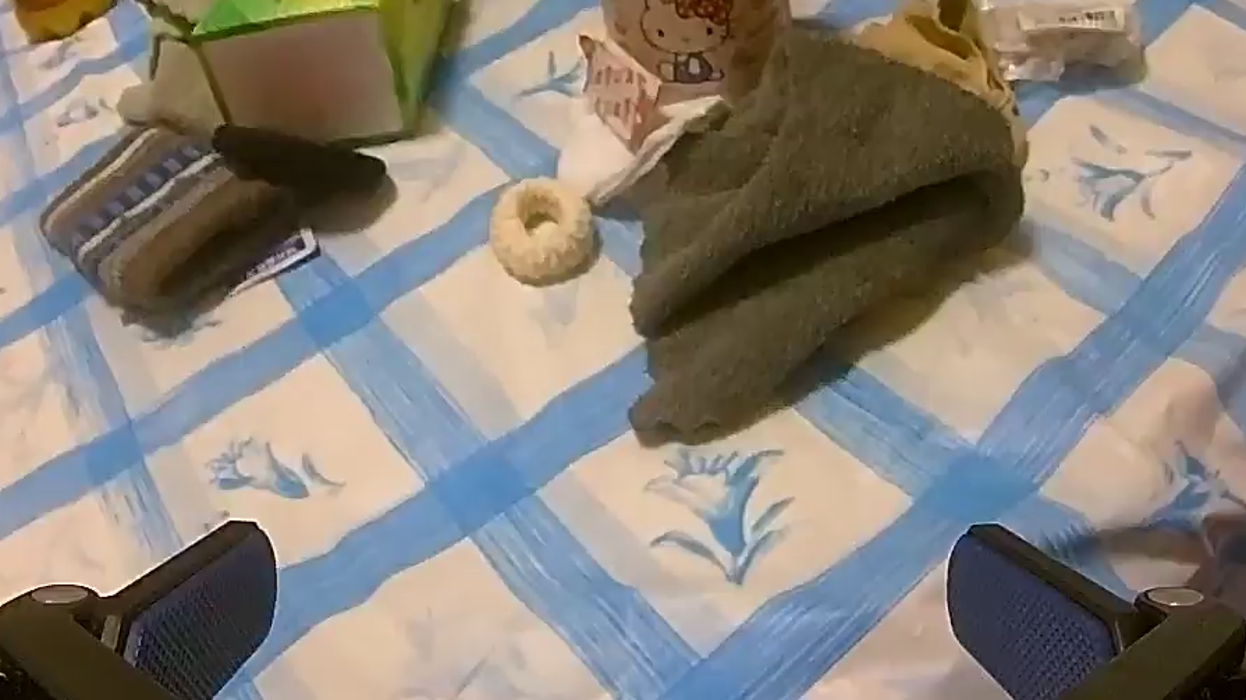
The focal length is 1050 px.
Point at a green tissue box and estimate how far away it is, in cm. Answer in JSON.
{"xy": [322, 10], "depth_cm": 45.0}
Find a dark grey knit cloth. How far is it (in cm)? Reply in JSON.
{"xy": [810, 213], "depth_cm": 34.1}
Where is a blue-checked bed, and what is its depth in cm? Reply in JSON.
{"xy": [475, 519], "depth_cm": 33.4}
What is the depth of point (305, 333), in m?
0.41
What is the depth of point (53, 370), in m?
0.42
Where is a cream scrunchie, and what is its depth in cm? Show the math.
Location: (539, 228)
Edges: (491, 245), (592, 219)
Size in the image = √((592 − 491)² + (245 − 219)²) = 104 px
Physical size ≈ 4.2 cm
Distance = focal length × physical size / size in the image = 1050 × 4.2 / 104 = 42.4 cm
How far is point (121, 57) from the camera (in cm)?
63.6
